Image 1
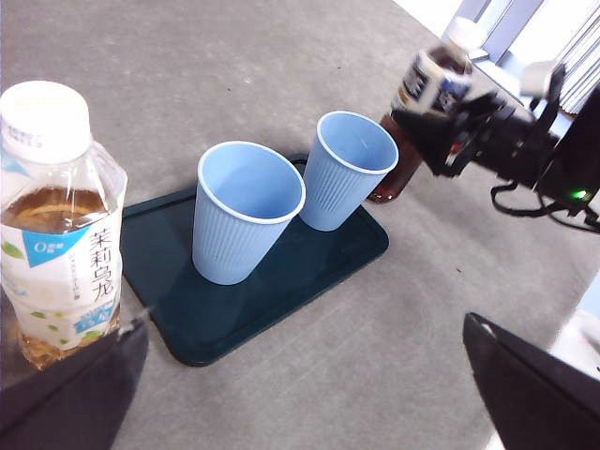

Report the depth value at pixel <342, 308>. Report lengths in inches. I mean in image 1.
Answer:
16.1 inches or so.
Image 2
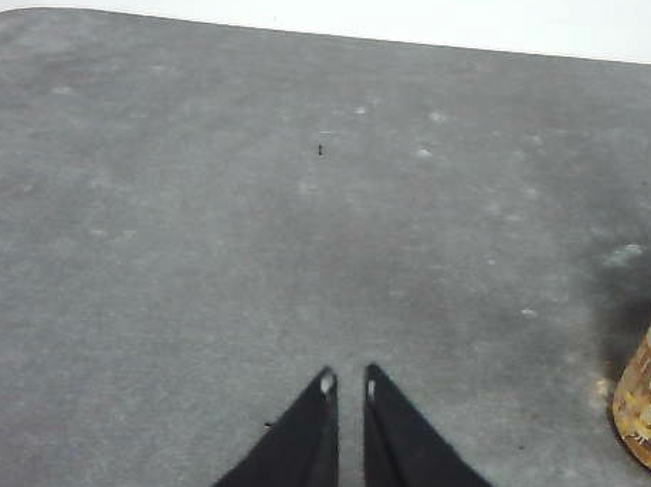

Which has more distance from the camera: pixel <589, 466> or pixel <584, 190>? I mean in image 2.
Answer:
Pixel <584, 190> is the farther one.
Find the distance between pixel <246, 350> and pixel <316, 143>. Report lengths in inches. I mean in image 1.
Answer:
It comes to 7.4 inches.
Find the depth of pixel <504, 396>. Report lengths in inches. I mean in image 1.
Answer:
3.9 inches.
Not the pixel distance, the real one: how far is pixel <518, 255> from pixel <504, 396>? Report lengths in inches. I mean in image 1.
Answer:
20.0 inches
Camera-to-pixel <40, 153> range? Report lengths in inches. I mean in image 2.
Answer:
Somewhere near 16.9 inches.
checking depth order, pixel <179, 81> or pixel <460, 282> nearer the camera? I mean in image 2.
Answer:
Pixel <460, 282> is the nearer one.
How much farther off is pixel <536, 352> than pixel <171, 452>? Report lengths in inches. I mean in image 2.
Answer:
About 2.1 inches.
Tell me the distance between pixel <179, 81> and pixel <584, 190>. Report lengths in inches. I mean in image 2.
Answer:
About 13.2 inches.
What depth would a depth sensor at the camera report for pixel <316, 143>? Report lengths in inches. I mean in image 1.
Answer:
15.1 inches.
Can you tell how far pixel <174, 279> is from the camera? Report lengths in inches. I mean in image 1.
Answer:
The camera is 14.3 inches from pixel <174, 279>.
